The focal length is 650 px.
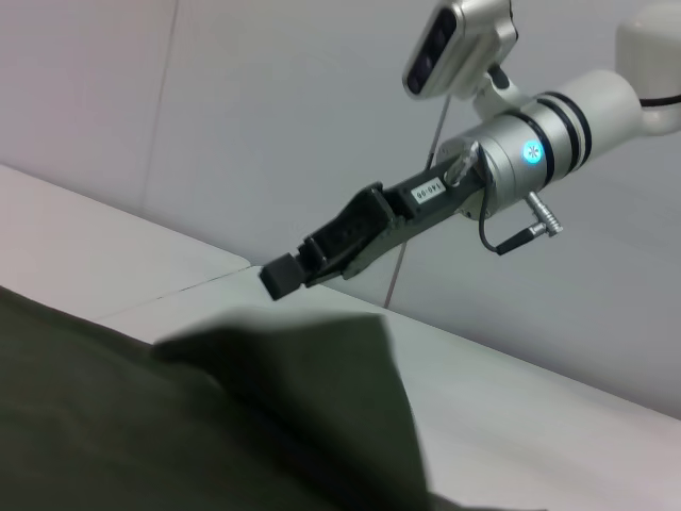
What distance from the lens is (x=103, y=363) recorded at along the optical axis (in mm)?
497

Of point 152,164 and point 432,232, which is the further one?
point 152,164

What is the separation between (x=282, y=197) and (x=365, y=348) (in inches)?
11.12

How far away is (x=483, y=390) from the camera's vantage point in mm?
648

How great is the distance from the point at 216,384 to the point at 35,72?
68.5 cm

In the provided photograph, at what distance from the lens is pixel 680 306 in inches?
28.24

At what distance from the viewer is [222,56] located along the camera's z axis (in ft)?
2.85

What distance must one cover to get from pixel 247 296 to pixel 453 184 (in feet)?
1.21

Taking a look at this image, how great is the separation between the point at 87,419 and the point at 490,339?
50.6 centimetres

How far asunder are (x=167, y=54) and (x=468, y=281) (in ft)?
1.67

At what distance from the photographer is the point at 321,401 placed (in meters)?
0.52

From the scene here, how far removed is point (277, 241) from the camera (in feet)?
2.84

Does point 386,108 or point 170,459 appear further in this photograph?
point 386,108

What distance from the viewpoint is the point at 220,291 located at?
71.8 centimetres

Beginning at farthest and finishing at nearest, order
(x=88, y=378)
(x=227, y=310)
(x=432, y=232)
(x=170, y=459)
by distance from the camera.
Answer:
(x=432, y=232) > (x=227, y=310) > (x=88, y=378) > (x=170, y=459)

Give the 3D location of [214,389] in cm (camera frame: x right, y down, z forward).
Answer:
(-9.0, 9.8, 49.1)

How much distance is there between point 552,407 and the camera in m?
0.65

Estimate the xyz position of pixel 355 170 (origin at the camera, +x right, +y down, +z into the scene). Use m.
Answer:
(0.028, -0.111, 0.815)

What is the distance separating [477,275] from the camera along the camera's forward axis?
0.78 meters

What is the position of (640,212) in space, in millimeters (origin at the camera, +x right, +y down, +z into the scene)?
(334, -51, 713)

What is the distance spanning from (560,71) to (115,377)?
0.56m

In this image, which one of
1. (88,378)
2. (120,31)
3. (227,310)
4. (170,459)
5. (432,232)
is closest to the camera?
(170,459)

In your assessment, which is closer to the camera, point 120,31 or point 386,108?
point 386,108
